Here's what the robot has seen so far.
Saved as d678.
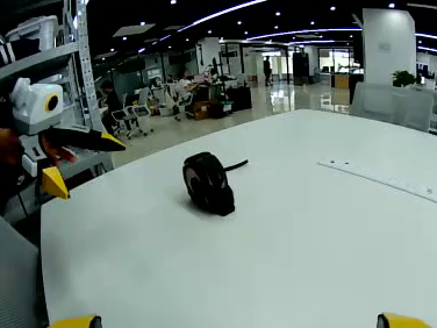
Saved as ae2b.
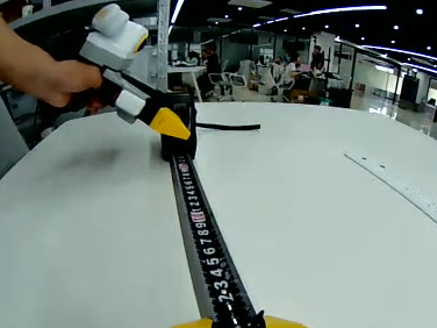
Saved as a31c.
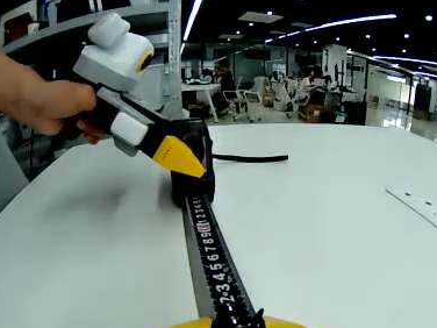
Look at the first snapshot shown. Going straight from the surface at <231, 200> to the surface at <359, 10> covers 6.33 m.
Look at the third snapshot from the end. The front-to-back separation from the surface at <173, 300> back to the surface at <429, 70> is 3.74 m.
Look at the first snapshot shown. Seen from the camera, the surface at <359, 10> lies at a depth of 4.30 m.
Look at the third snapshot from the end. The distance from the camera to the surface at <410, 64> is 3.62 m.
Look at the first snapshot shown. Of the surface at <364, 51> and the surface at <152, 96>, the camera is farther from the surface at <152, 96>.
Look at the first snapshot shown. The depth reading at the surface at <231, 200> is 0.38 m.
